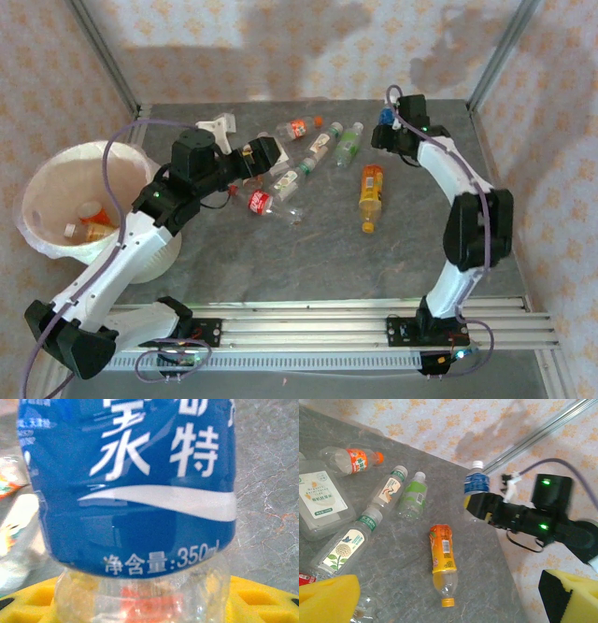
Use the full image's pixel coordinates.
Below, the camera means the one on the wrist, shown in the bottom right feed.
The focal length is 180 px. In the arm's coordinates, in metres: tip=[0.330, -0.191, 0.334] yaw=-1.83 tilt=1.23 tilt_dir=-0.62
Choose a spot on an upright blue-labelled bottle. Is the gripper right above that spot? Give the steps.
Upright blue-labelled bottle: pixel (476, 484)
Going straight down, the gripper lands at: (306, 622)
Offset right in the picture ≈ 0.214 m
Offset up in the picture ≈ 0.295 m
Picture right, in the arm's axes = (cos(yaw), sin(yaw)) = (cos(-1.83), sin(-1.83)) = (-0.256, -0.967)
Picture up, in the arm's axes = (-sin(yaw), cos(yaw)) = (0.967, -0.256)
Move = offset right * picture right + offset up * picture up = 0.214 * (-0.256, -0.967) + 0.295 * (0.967, -0.256) = (0.230, -0.282) m
Goal = tip + move = (0.330, -0.191) + (0.230, -0.282) = (0.560, -0.473) m
Distance to move = sqrt(0.230^2 + (-0.282)^2) = 0.364 m
Lined up (within 0.02 m)? 0.364 >= 0.02, so no
